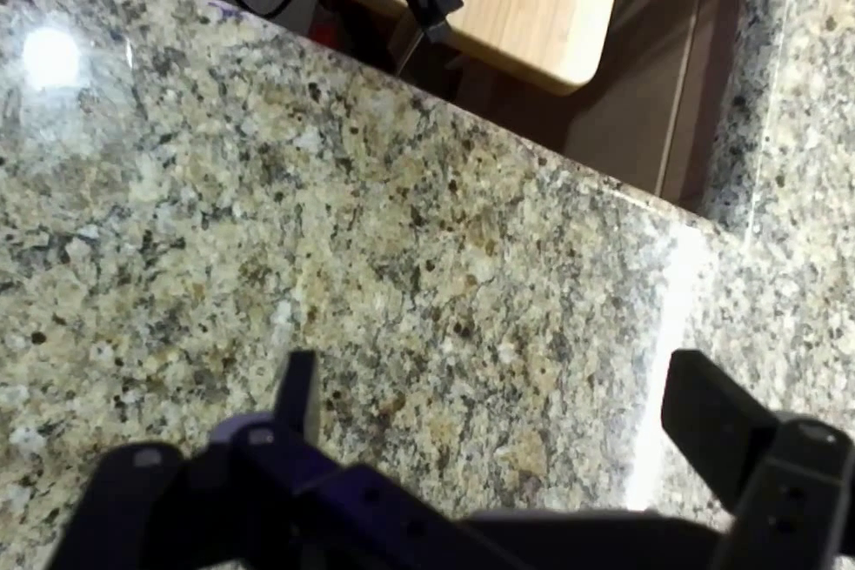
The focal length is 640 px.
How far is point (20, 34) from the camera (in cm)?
26.9
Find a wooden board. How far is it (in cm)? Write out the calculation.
Location: (521, 30)
Endpoints: (452, 46), (602, 46)
Apparent size = 602 - 452 = 150 px
Actual size ≈ 10.4 cm
Distance from the camera = focal length · actual size / apparent size = 640 · 10.4 / 150 = 44.4 cm
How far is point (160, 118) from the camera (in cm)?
28.1
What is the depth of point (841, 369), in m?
0.380
